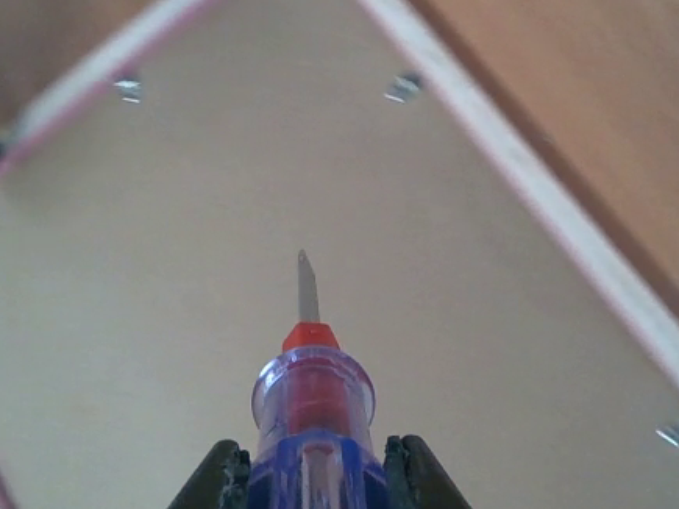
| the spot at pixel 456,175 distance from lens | 306 mm. |
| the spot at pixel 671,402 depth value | 277 mm. |
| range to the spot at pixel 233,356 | 312 mm. |
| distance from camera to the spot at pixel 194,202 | 327 mm. |
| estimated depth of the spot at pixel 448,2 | 319 mm. |
